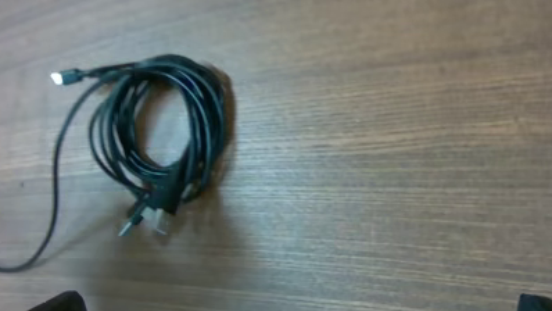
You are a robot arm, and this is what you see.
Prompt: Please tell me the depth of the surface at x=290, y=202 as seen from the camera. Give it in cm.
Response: Around 27.6 centimetres.

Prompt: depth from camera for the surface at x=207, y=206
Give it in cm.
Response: Looks like 30.3 centimetres.

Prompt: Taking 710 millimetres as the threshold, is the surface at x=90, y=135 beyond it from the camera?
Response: No.

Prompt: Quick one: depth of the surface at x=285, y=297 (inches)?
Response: Roughly 10.5 inches from the viewpoint.

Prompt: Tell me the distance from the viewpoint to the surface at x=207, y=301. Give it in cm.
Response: Around 29.0 centimetres.

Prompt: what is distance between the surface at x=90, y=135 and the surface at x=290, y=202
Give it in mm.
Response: Estimated: 182 millimetres.

